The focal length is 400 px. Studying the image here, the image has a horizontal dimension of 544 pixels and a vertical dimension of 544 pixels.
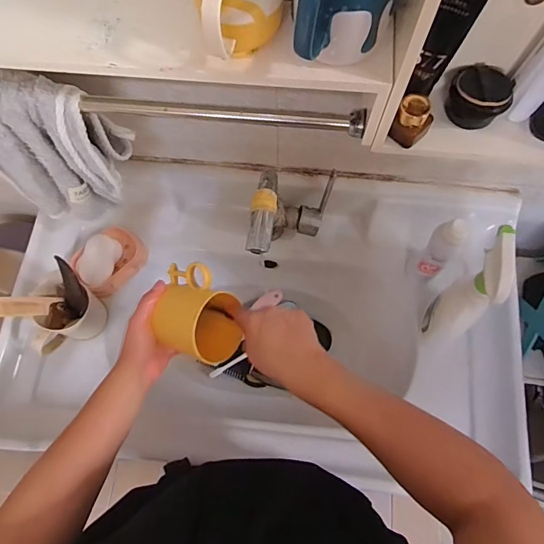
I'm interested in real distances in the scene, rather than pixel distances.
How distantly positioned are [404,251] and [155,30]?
513 millimetres

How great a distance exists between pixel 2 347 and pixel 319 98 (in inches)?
23.73

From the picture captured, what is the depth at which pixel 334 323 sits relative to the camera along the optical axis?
76.8cm

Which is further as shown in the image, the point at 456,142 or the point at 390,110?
the point at 456,142

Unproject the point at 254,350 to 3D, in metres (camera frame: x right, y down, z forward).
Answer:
(-0.019, 0.084, 0.433)

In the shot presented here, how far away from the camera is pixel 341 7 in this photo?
0.30 metres

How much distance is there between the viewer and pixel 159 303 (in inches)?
19.89

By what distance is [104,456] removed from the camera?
43.0 cm

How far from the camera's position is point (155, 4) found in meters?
0.39

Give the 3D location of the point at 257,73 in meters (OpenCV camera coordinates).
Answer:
(-0.014, -0.185, 0.378)

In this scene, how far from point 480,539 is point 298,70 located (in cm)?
41.0

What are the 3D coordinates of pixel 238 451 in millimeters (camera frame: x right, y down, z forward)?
(-48, 258, 581)

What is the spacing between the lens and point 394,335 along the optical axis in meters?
0.71

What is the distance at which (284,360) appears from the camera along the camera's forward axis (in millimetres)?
413

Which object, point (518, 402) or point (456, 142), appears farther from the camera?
point (518, 402)

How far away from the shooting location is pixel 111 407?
1.480 feet

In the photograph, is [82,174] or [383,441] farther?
[82,174]

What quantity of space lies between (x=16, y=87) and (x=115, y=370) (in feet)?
1.09

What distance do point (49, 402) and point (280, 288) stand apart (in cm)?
43.9

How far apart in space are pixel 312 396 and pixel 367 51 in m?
0.32

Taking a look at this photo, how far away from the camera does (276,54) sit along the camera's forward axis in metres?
0.37

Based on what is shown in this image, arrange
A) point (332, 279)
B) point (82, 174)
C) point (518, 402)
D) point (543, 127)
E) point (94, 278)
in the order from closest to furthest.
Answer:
point (543, 127) < point (82, 174) < point (518, 402) < point (94, 278) < point (332, 279)

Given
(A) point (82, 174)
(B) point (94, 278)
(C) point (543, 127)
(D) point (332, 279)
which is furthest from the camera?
(D) point (332, 279)
